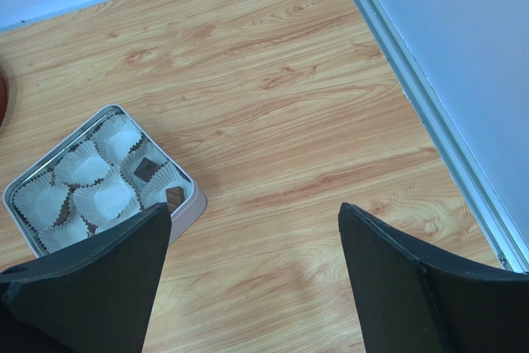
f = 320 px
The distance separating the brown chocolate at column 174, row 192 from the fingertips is 11 inches.
